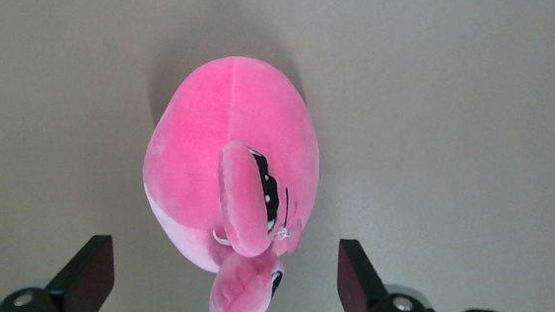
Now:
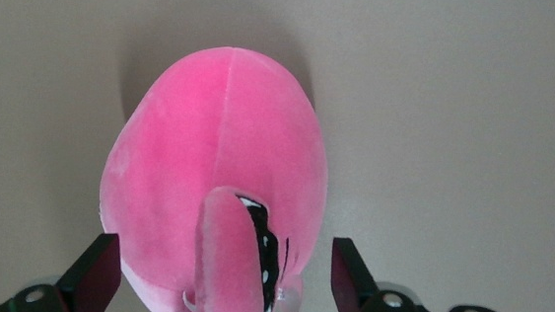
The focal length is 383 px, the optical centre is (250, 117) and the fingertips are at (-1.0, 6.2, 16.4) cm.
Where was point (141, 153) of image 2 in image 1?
[174, 135]
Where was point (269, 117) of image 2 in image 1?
[266, 102]
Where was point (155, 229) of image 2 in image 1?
[189, 186]
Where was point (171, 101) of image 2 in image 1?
[192, 97]
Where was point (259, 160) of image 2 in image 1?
[260, 131]
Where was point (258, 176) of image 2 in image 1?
[260, 141]
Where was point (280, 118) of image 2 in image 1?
[274, 102]
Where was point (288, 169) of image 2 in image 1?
[282, 137]
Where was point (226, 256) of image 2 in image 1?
[238, 175]
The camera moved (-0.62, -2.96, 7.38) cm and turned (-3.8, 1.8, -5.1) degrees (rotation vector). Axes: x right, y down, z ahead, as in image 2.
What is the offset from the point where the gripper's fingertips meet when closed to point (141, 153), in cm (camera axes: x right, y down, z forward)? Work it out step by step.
Match in image 1: (174, 135)
Lens distortion: small
Without the rotation = (174, 135) rotated by (3.8, -1.8, 5.1) degrees = (161, 102)
Shift in y = 102 − 153 = -51 px
Pixels from centre = 102 − 117 = -15 px
Depth = (focal length × move down − pixels from centre × move ahead) / shift = (383 × (-2.96) − (-15) × 7.38) / (-51) = (-1133.68 − (-110.7)) / (-51) = -1022.98 / (-51) = 20.1 cm
Right of the camera = (x − centre x) × depth / focal length = (141 − 250) × 20.1 / 383 = -5.7 cm
Down from the camera = (y − centre y) × depth / focal length = (153 − 117) × 20.1 / 383 = 1.9 cm
Offset = (right, down, depth) − fingertips = (-5.7, 1.9, 20.1) − (-1.0, 6.2, 16.4) = (-4.7, -4.3, 3.7) cm
Would closing now pinch that exact spot? no
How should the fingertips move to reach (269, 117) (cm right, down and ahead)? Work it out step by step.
Match in image 1: (266, 102)
Lens distortion: small
Without the rotation = (266, 102) rotated by (3.8, -1.8, 5.1) degrees = (256, 77)
Shift in y = 77 − 117 = -40 px
Pixels from centre = 77 − 117 = -40 px
Depth = (focal length × move down − pixels from centre × move ahead) / shift = (383 × (-2.96) − (-40) × 7.38) / (-40) = (-1133.68 − (-295.2)) / (-40) = -838.48 / (-40) = 21.0 cm
Right of the camera = (x − centre x) × depth / focal length = (269 − 250) × 21.0 / 383 = 1.0 cm
Down from the camera = (y − centre y) × depth / focal length = (117 − 117) × 21.0 / 383 = 0.0 cm
Offset = (right, down, depth) − fingertips = (1.0, 0.0, 21.0) − (-1.0, 6.2, 16.4) = (2.0, -6.2, 4.6) cm
Would closing now pinch that exact spot? no
